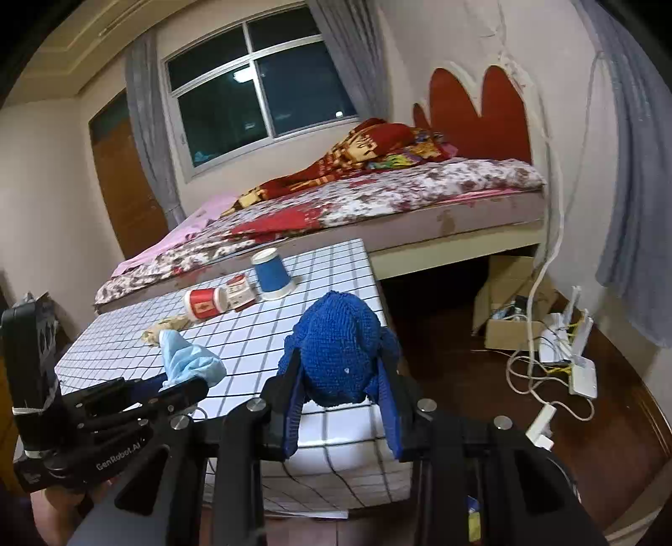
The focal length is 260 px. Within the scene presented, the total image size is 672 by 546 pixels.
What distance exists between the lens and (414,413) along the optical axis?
0.074 m

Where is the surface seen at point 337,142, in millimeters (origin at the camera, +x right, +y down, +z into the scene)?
(-6, -1206, 1880)

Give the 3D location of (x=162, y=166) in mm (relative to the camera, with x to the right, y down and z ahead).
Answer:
(-1555, -1094, 1707)

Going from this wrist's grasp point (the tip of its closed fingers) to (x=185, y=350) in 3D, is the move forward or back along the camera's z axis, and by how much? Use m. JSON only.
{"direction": "forward", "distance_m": 0.047}

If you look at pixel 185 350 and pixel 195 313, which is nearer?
pixel 185 350

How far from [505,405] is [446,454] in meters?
0.723

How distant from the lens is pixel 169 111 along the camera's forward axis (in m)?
1.595

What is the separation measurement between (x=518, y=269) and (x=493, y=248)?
18.4cm

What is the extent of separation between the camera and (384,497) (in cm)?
27.9

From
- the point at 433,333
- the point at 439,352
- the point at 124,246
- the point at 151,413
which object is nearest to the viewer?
the point at 151,413

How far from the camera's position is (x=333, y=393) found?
4.15 inches

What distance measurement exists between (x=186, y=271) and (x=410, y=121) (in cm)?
199.0

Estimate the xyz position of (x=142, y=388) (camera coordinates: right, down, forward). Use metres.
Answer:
(-0.153, 0.078, 0.148)

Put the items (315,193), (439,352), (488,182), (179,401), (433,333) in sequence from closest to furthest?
(179,401)
(488,182)
(439,352)
(433,333)
(315,193)

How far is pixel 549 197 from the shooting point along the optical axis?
65.5 centimetres

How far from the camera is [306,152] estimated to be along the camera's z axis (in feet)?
6.259

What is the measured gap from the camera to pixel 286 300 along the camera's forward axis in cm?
47.0

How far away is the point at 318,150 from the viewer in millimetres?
1907

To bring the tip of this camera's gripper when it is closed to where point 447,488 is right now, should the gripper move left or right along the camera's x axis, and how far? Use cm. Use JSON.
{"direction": "right", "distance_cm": 2.4}

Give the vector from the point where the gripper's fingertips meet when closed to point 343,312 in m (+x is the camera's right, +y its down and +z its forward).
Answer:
(0.001, -0.026, -0.013)

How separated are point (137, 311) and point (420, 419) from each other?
0.908 meters

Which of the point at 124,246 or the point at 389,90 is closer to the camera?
the point at 389,90

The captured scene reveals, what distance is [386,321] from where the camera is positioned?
34.5 centimetres

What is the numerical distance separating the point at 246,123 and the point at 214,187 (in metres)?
0.633

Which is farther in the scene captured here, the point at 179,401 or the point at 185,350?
the point at 185,350

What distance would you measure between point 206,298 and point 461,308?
919mm

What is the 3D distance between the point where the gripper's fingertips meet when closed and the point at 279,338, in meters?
0.260
